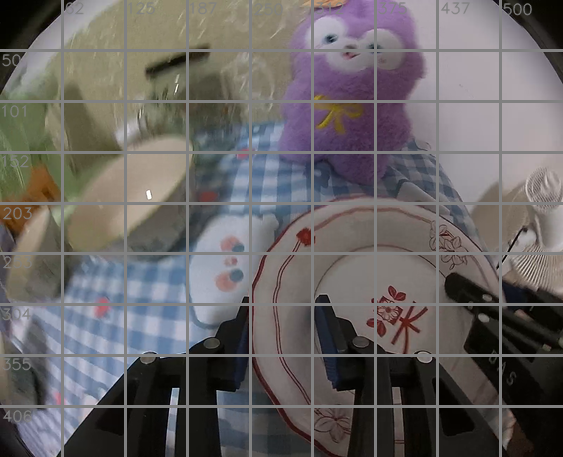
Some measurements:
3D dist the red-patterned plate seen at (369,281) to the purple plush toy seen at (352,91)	150 mm.
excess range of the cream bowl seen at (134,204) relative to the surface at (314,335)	50 mm.
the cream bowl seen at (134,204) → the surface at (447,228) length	270 mm.
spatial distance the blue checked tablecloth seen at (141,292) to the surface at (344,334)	161 mm.
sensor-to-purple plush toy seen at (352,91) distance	137 mm.
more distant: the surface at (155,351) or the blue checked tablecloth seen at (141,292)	The blue checked tablecloth seen at (141,292).
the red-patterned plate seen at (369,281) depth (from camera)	136 mm.
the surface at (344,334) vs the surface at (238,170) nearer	The surface at (344,334).
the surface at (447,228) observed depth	132 mm.
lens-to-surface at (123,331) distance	131 mm.
